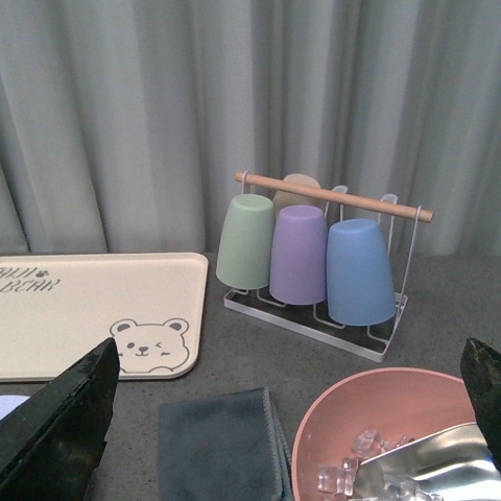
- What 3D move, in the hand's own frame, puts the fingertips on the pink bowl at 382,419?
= right 4.5in, down 9.6in, forward 6.8in
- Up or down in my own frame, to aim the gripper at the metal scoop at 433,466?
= down
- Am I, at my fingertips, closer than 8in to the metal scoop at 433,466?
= no
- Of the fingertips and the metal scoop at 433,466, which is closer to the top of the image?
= the fingertips
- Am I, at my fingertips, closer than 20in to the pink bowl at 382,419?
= yes
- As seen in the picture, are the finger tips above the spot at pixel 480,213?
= no
